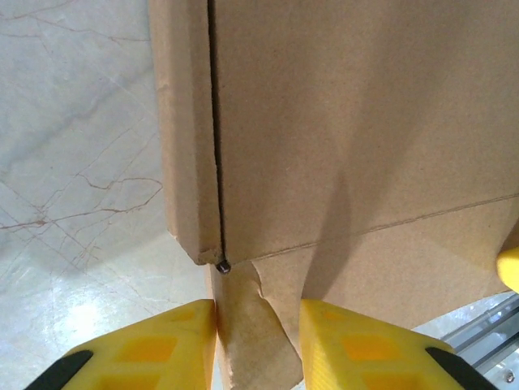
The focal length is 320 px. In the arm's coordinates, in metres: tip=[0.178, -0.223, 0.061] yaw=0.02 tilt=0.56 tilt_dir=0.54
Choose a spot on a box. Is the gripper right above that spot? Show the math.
Box: pixel (339, 134)
Spot straight below the gripper: (257, 316)
Gap right in the picture ~ 0.018 m
Gap up in the picture ~ 0.052 m
Picture right, in the arm's axes = (cos(yaw), sin(yaw)) = (cos(0.02), sin(0.02)) = (1.000, 0.020)
Picture up, in the arm's axes = (-sin(yaw), cos(yaw)) = (-0.020, 1.000)
Move = gap right * picture right + gap up * picture up = 0.018 * (1.000, 0.020) + 0.052 * (-0.020, 1.000) = (0.017, 0.052) m
Target = tip + move = (0.178, -0.223) + (0.017, 0.052) = (0.195, -0.171) m
Length of the move = sqrt(0.017**2 + 0.052**2) = 0.055 m
Lined up (within 0.02 m)? 0.055 >= 0.02, so no
